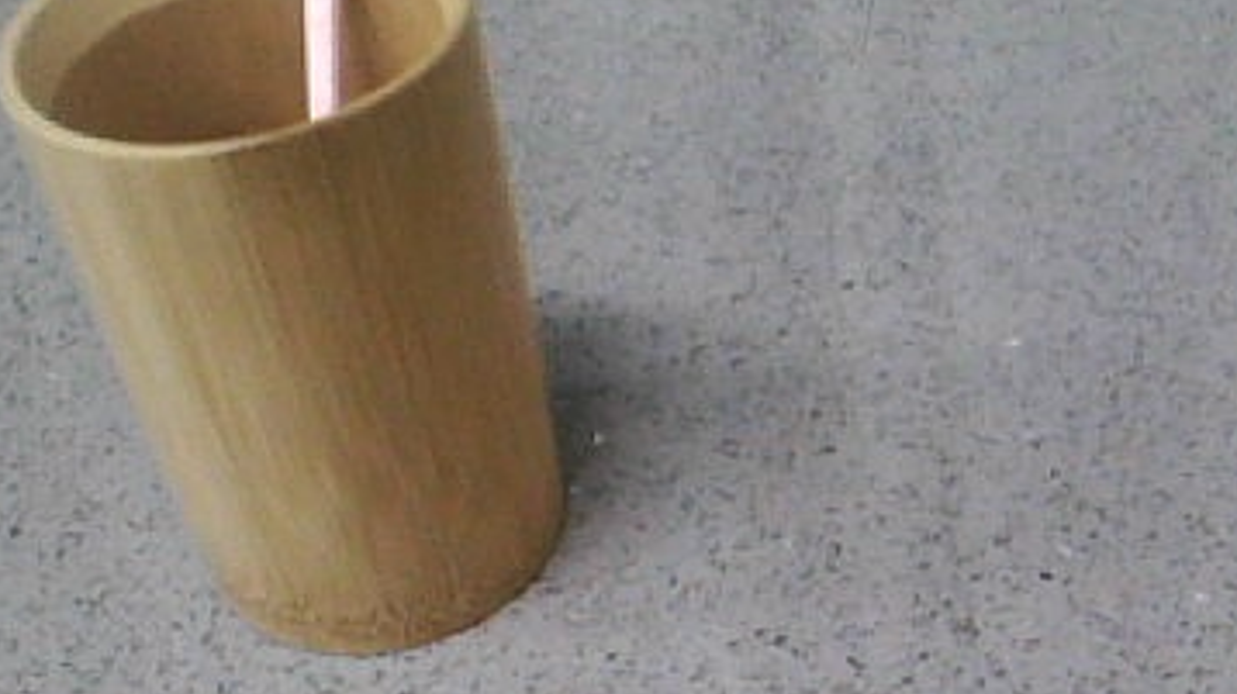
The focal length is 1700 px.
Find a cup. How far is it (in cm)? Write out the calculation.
Location: (305, 288)
Edges: (118, 362), (508, 193)
Apparent size = sqrt((508 - 118)**2 + (362 - 193)**2) = 425 px
Real size ~ 7.6 cm
Depth = focal length * real size / apparent size = 1700 * 7.6 / 425 = 30.4 cm
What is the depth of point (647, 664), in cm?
36.0
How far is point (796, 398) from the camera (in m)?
0.419
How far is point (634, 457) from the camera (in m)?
0.405
